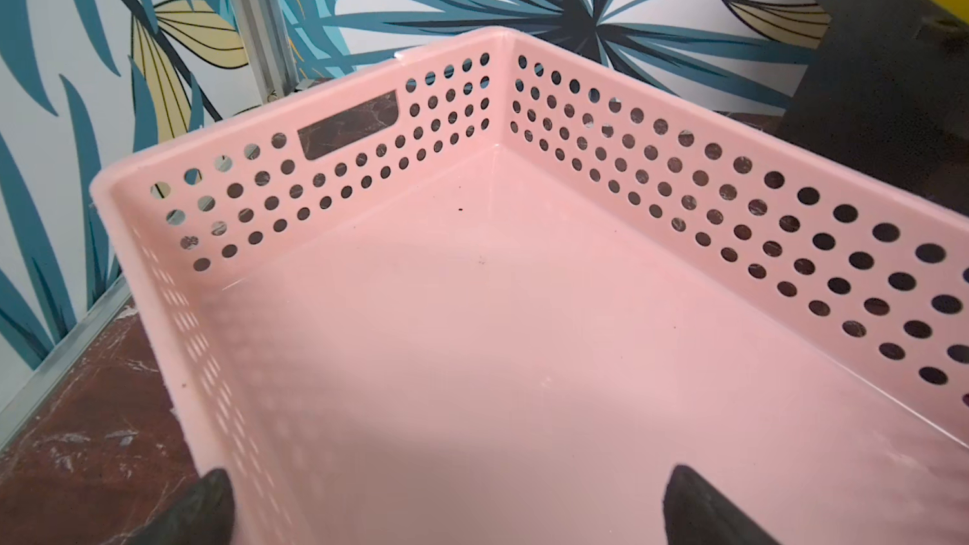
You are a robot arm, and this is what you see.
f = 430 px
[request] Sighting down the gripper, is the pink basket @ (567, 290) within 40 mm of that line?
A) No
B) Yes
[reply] A) No
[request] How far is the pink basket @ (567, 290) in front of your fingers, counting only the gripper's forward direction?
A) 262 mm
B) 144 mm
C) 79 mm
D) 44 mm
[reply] B) 144 mm
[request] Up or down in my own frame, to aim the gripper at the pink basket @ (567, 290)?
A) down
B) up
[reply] A) down
